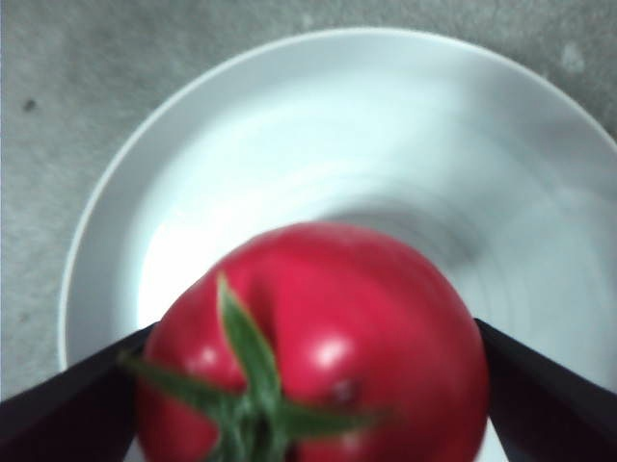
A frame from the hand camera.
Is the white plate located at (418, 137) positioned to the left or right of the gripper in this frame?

Right

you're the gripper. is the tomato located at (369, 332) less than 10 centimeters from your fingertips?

Yes

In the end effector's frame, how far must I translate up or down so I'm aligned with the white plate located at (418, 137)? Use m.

Up: 0.049 meters

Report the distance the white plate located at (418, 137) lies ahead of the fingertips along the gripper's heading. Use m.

0.039 meters

